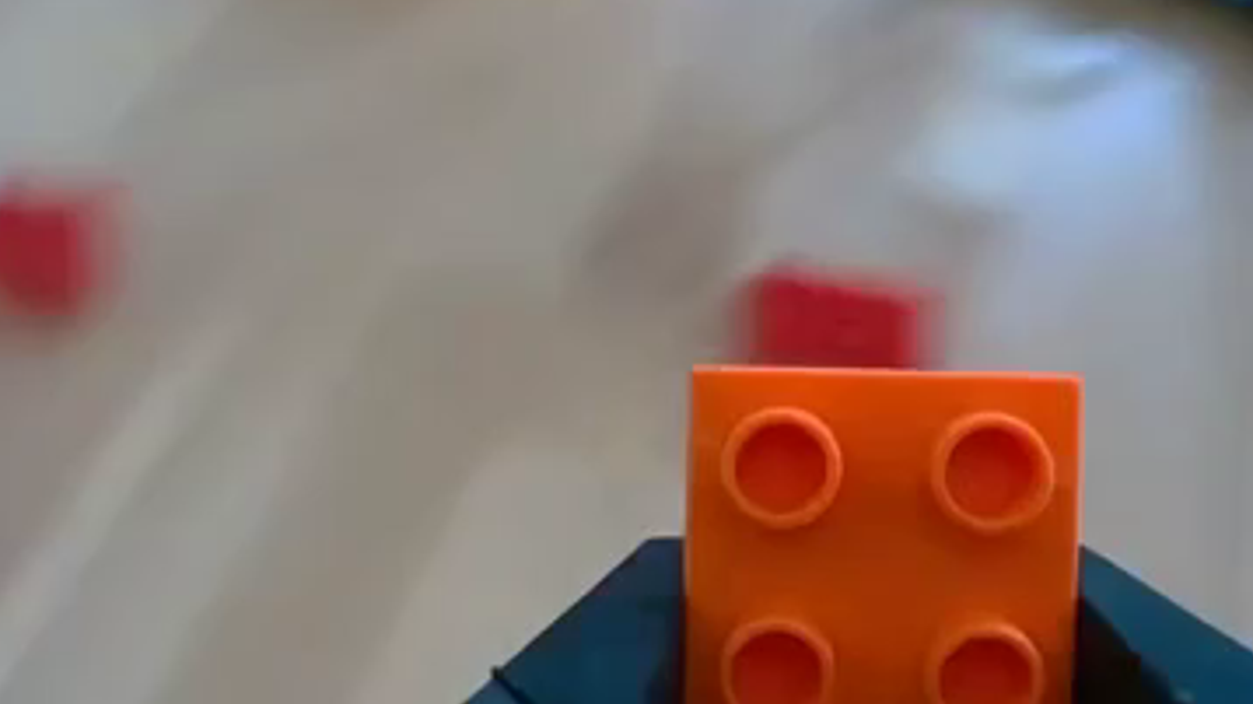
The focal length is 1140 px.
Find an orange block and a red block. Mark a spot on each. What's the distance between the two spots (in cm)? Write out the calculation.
Orange block: at (876, 478), depth: about 8.9 cm
Red block: at (831, 320), depth: about 39.8 cm
Gap across the image: about 3.7 cm
Depth gap = 39.8 - 8.9 = 30.9 cm
Straight-line distance = sqrt(gap across the image^2 + depth gap^2) = sqrt(3.7^2 + 30.9^2) = 31.1 cm
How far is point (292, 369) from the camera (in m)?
0.344
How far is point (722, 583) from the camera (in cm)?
9.0
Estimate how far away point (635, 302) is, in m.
0.394
